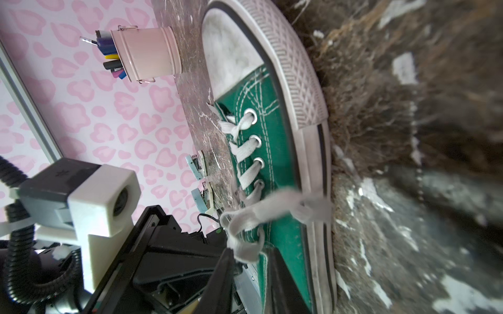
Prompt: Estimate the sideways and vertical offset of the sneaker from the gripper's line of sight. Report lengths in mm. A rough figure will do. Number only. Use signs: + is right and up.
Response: +12, +70

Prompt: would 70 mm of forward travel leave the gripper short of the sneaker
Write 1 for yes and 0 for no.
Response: 0

